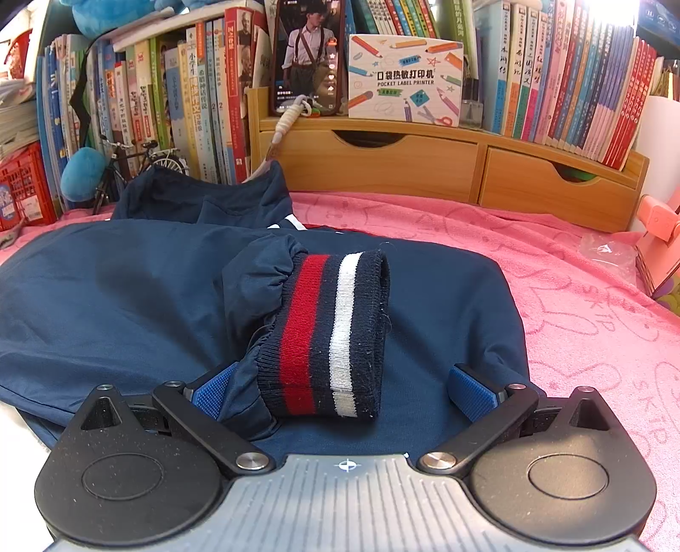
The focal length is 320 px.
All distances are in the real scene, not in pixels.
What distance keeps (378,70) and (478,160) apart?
138 mm

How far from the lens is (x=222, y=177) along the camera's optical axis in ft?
1.21

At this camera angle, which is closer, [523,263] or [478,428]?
[478,428]

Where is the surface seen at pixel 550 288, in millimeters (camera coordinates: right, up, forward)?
(162, 4, 219)

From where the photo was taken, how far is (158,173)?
0.27 m

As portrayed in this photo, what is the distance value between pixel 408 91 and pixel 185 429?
12.71 inches

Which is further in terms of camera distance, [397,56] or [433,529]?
[397,56]

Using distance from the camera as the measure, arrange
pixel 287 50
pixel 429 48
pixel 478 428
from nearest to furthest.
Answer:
pixel 478 428, pixel 429 48, pixel 287 50

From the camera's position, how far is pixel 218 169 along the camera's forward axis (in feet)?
1.18

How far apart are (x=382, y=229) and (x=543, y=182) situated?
196mm

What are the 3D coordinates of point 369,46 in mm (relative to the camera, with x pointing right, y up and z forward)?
(22, 242, 241)

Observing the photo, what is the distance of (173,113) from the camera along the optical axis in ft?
1.07

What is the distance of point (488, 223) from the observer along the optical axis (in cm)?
28.8

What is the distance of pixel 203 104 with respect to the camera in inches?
12.13

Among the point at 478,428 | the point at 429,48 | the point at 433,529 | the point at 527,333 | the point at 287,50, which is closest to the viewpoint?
the point at 433,529

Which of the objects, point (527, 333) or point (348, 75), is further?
point (348, 75)

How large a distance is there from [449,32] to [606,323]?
34.5 cm

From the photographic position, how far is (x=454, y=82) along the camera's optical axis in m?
0.25

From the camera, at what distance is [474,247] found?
263mm

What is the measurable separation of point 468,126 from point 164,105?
374 mm

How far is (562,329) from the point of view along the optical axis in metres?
0.18

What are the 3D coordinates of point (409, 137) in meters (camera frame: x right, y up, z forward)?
(0.062, 0.157, 0.289)

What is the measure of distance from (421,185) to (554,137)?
0.19 meters
